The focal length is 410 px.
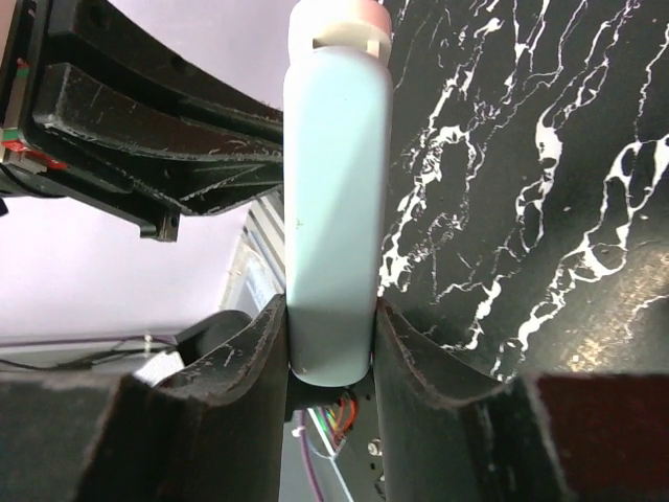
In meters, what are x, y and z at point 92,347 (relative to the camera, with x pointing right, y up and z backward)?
(-0.392, -0.147, -0.646)

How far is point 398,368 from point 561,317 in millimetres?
190

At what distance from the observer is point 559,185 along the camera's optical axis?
24.3 centimetres

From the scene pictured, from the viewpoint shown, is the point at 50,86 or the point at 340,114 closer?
the point at 340,114

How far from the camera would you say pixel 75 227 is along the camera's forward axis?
527 mm

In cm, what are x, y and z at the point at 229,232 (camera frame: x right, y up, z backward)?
(-17.0, 3.5, -63.6)

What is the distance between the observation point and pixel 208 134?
175 mm

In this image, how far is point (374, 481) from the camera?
0.35 meters

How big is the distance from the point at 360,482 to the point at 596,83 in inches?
14.08

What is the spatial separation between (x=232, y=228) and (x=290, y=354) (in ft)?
1.74

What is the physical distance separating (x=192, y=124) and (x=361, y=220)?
11.5cm

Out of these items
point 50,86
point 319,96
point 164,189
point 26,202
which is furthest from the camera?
point 26,202

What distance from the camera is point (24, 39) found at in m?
0.14

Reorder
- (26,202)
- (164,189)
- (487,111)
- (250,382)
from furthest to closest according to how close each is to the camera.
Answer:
(26,202) > (487,111) > (164,189) > (250,382)

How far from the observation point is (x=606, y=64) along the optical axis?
22.6 centimetres

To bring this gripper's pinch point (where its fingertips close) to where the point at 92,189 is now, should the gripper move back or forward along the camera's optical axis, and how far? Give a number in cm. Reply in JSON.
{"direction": "forward", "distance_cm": 2.1}

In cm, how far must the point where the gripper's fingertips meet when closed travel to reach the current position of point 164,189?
10.3

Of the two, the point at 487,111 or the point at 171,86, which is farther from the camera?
the point at 487,111

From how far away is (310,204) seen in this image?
11.3 centimetres

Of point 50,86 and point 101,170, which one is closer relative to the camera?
point 50,86

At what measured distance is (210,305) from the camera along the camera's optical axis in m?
0.71

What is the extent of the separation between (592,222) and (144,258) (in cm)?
56.7

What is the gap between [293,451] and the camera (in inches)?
18.66

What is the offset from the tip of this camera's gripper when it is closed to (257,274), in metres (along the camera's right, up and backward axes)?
(-0.113, -0.008, -0.433)

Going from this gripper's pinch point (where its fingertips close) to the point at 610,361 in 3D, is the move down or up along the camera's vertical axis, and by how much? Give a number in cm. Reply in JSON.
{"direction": "down", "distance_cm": 3.7}

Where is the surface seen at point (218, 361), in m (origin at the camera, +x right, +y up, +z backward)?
(-0.026, -0.023, -0.088)

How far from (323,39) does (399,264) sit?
25.8cm
